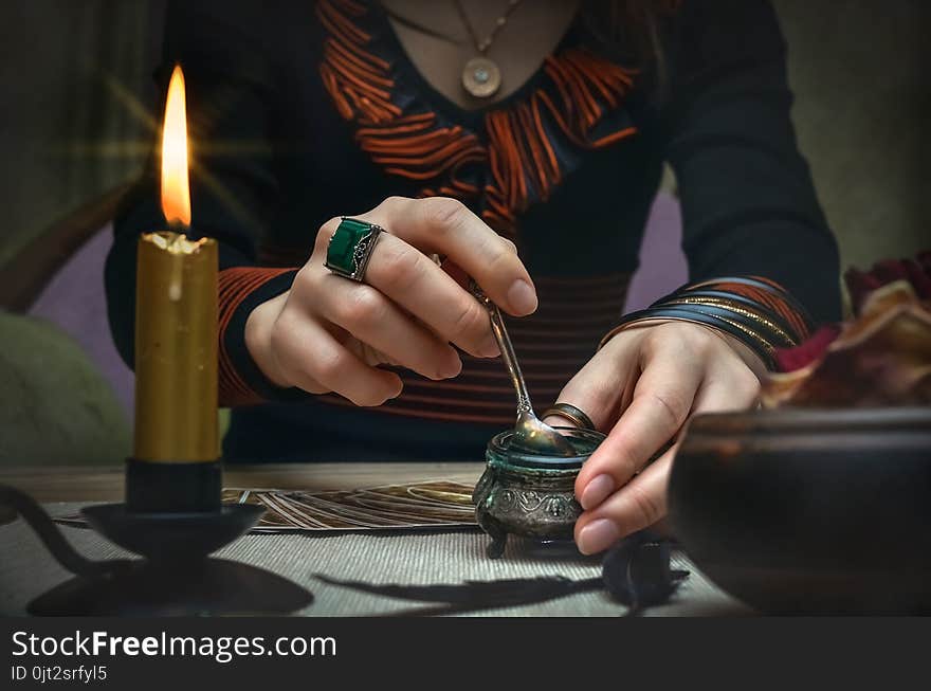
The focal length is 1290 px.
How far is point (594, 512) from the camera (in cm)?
44.9
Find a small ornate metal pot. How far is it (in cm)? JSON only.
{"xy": [530, 490], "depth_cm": 47.0}
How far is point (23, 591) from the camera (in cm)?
44.3
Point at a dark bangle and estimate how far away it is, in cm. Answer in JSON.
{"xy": [732, 312], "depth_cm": 51.2}
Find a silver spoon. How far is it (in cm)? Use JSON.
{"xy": [526, 414], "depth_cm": 48.6}
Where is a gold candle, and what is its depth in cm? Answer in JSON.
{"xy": [174, 346], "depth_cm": 39.6}
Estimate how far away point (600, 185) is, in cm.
75.5
